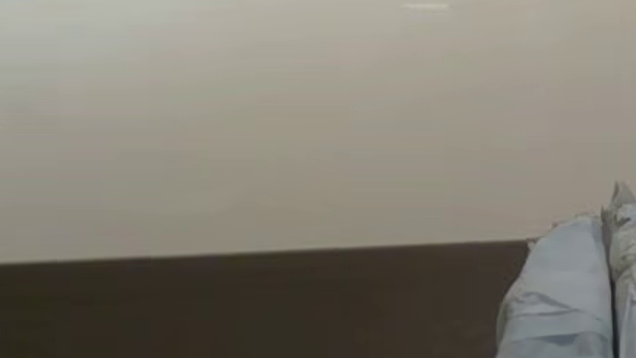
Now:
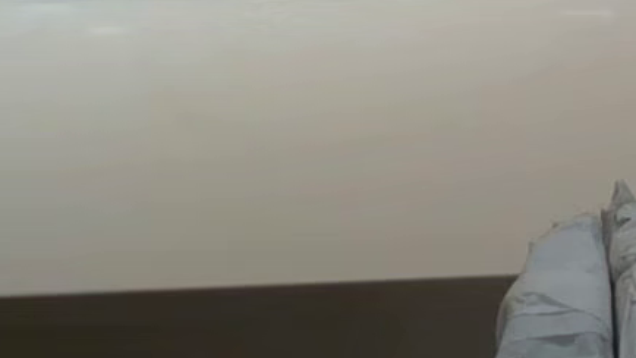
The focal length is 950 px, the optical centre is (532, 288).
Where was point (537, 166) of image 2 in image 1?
[264, 150]
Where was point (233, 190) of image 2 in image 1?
out of view
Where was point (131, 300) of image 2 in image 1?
out of view
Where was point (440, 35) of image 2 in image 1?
[214, 25]
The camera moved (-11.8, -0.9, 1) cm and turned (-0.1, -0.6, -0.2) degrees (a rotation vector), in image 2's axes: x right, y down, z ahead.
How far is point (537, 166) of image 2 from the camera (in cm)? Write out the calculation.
Same point in image 1: (264, 150)
Lens distortion: small
Corrected for the turn = (264, 150) rotated by (0.1, 0.6, 0.2) degrees = (275, 148)
Parallax in x = 275 - 537 = -262 px
Pixels from centre = 275 - 532 = -257 px
Depth = (focal length · move right - pixels from centre · move ahead) / parallax = (950 · (-11.8) - (-257) · 1) / (-262) = (-11210 - (-257)) / (-262) = -10953 / (-262) = 41.8 cm
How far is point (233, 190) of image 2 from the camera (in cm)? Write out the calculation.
Same point in image 1: out of view, so can't triangulate
Estimated depth ≈ 40.3 cm
